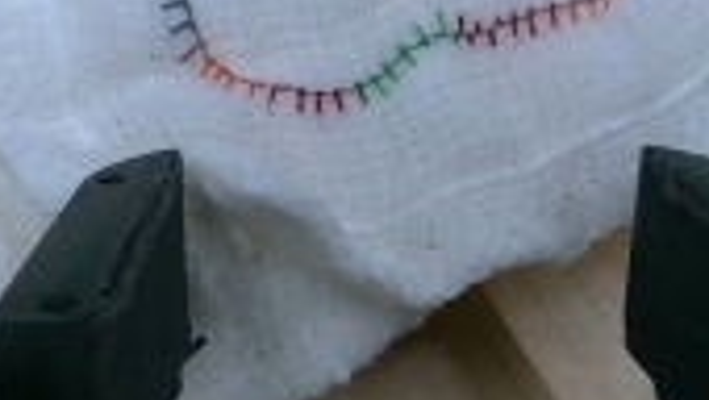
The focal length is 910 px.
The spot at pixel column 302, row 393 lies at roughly 11.4 centimeters from the camera.
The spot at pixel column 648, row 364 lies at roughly 9.2 centimeters from the camera.
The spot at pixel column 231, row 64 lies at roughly 11.3 centimeters from the camera.
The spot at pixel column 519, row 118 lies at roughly 11.3 centimeters from the camera.
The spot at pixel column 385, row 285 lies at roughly 10.9 centimeters from the camera.
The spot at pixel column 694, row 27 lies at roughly 11.9 centimeters from the camera.
